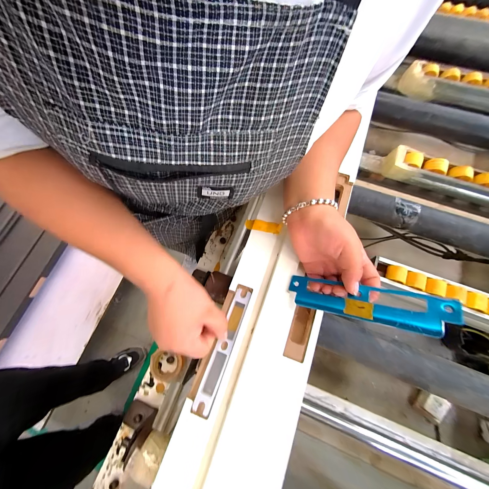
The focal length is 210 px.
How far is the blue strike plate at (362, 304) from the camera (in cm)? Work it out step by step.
Edge pixels: (288, 288), (464, 322)
Physical span ≈ 20.5 cm
Apparent span = √((464 − 288)² + (322 − 288)²) = 179 px
Distance = focal length × physical span ÷ apparent span = 210 × 20.5 ÷ 179 = 24.1 cm
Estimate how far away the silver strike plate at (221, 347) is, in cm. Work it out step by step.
Edge pixels: (241, 285), (195, 414)
Physical span ≈ 18.6 cm
Apparent span = √((241 − 195)² + (414 − 285)²) = 137 px
Distance = focal length × physical span ÷ apparent span = 210 × 18.6 ÷ 137 = 28.5 cm
